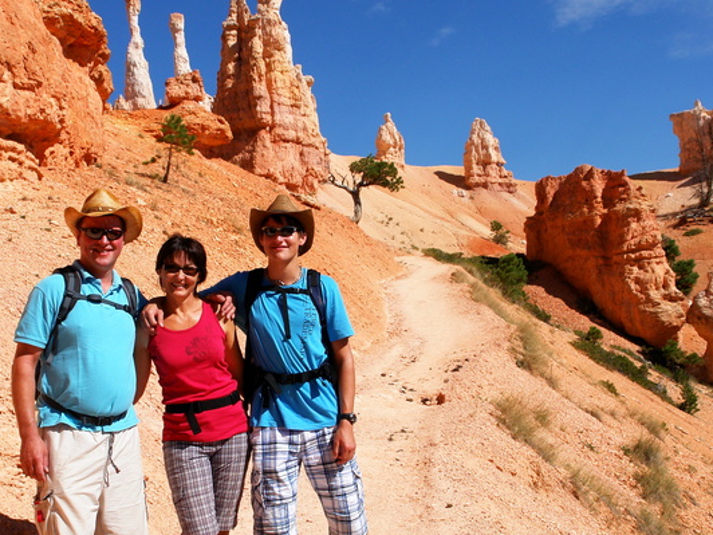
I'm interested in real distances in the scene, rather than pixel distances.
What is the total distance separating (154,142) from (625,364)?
15.3 m

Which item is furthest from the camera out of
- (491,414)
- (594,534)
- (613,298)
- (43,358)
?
(613,298)

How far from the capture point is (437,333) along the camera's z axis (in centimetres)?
1588

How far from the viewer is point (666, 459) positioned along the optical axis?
11.2 metres

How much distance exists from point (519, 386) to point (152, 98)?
40.4m

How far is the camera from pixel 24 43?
13422 mm

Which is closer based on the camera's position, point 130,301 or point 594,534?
point 130,301

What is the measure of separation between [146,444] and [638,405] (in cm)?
1119

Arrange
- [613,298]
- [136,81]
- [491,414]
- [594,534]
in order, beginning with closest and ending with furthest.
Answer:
[594,534] → [491,414] → [613,298] → [136,81]

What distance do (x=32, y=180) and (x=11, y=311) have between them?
6.03 metres

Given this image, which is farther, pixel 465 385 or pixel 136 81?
pixel 136 81

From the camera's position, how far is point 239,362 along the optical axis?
4101mm

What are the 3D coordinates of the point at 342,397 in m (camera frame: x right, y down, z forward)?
(-0.08, 0.73, 4.18)

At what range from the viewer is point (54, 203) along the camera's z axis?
41.4 feet

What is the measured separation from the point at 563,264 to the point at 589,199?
2.72 meters

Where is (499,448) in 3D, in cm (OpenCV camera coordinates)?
(156, 199, 821)

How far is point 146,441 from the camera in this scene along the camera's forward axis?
7.17 metres

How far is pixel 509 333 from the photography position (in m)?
15.6

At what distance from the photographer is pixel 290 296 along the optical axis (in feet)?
13.6

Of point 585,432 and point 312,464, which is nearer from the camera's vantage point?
point 312,464

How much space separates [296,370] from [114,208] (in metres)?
1.29

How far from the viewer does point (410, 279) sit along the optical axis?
25217mm

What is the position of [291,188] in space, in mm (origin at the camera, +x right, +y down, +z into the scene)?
(-3013, -3604, 34800)
